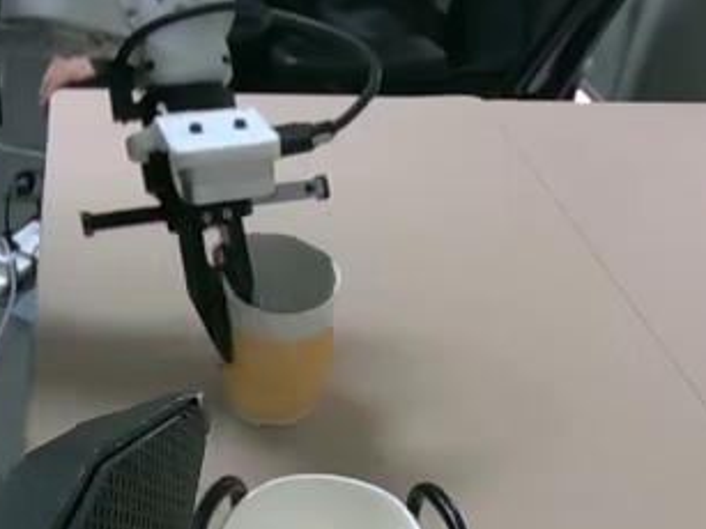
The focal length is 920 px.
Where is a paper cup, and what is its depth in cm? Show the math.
Pixel: (277, 373)
Opposite edges: (278, 424), (282, 236)
Span in the image = √((282 − 278)² + (424 − 236)²) = 188 px
True span ≈ 10.0 cm
Depth = focal length × true span / span in the image = 920 × 10.0 / 188 = 48.9 cm
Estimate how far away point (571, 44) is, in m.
1.22
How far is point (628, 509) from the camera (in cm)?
48.1
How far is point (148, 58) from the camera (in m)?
0.42
